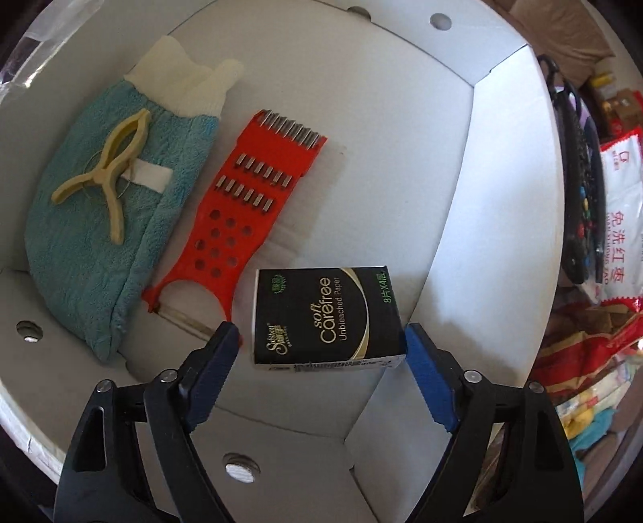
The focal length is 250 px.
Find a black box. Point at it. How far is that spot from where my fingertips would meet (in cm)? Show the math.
Where the fingertips would meet: pixel (321, 327), depth ≈ 12.9 cm
Black box: pixel (316, 318), depth ≈ 10.5 cm
Forward = object depth - fingertip depth = 10.5 - 12.9 = -2.4 cm
Right of the fingertips ≈ -0.3 cm
Down from the fingertips ≈ -1.1 cm
Straight-line distance = √(forward² + right² + down²) = √((-2.4)² + (-0.3)² + (-1.1)²) = 2.7 cm
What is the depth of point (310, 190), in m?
0.153
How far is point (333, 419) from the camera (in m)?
0.154
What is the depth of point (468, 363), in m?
0.100
